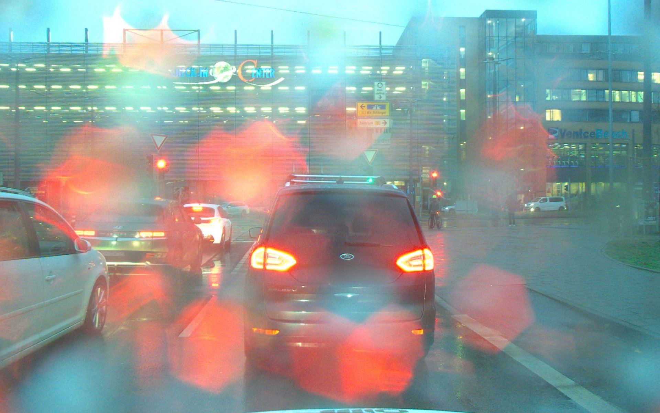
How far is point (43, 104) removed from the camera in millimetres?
79509

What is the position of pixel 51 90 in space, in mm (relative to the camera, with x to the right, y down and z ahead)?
(-40766, -15361, 79625)

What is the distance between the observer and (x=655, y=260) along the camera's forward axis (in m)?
12.4

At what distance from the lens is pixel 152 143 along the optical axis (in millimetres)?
25396

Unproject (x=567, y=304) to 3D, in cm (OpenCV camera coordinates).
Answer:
(358, 148, 857)

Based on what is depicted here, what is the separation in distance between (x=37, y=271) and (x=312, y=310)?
2.45 m

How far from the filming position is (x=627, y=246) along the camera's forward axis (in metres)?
15.7

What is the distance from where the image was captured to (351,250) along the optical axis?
187 inches

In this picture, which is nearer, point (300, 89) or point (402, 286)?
point (402, 286)

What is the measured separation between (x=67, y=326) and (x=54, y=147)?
83614 millimetres

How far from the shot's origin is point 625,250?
1480 centimetres

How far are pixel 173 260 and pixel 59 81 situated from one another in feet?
265

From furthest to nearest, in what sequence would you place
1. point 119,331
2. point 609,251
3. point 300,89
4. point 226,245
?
point 300,89 > point 226,245 > point 609,251 > point 119,331

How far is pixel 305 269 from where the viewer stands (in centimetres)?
471

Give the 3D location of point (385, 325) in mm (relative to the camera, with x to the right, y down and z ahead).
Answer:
(421, 984, 4684)

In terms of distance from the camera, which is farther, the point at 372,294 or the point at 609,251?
the point at 609,251

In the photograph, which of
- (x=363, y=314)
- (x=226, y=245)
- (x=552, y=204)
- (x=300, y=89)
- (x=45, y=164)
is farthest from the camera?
(x=45, y=164)

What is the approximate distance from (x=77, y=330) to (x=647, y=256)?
41.4ft

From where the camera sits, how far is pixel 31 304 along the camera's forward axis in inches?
186

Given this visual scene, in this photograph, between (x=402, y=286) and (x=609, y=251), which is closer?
(x=402, y=286)

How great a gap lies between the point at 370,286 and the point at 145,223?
617cm

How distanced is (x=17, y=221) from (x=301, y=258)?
2440 millimetres

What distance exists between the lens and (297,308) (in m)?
4.64
